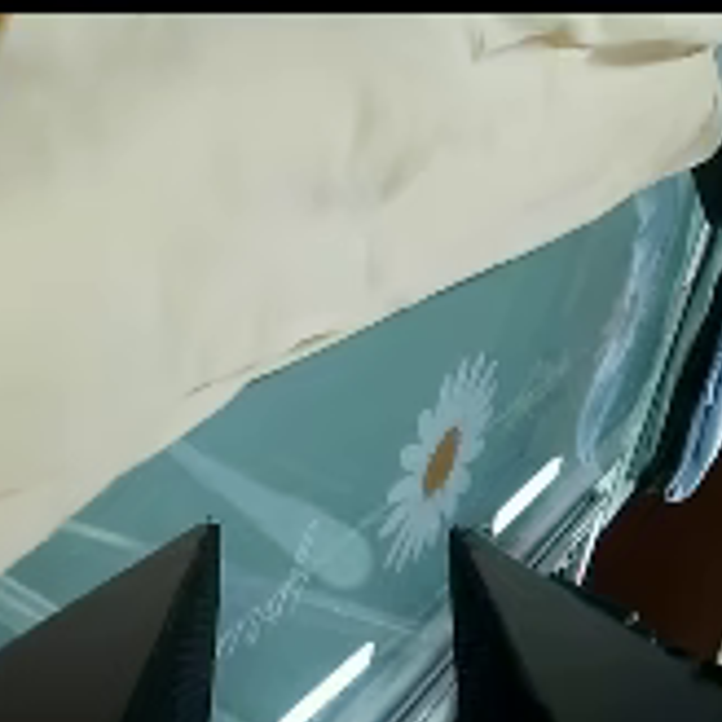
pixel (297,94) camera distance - 30.8 cm
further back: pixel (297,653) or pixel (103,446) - pixel (297,653)
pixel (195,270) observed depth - 29.5 cm
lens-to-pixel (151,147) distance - 26.1 cm
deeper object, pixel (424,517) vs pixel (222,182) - pixel (424,517)
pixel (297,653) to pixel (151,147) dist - 27.1 cm
